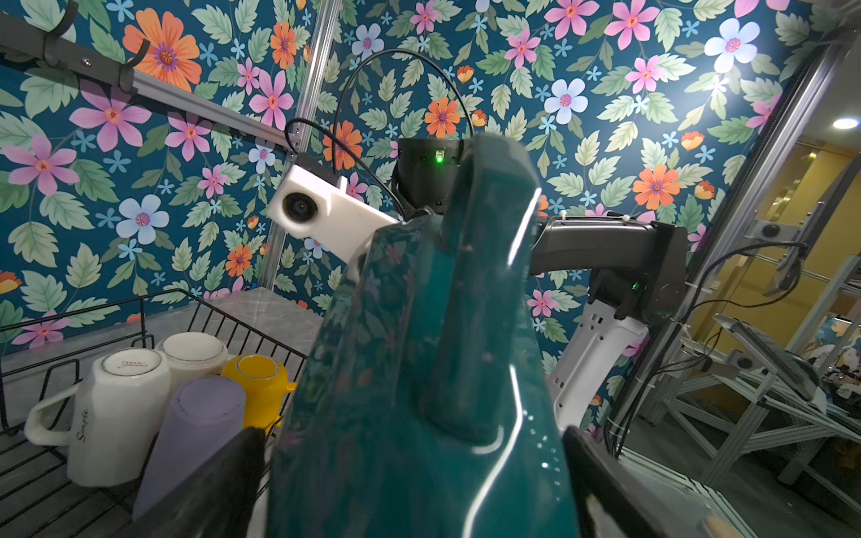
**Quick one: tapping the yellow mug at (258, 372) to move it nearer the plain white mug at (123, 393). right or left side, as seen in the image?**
Right.

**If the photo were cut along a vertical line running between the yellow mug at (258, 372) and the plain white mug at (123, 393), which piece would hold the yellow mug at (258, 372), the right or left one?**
Right.

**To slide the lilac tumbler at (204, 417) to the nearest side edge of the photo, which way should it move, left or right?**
Left.

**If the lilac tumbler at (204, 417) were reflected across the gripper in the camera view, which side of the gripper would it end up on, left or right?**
Right.

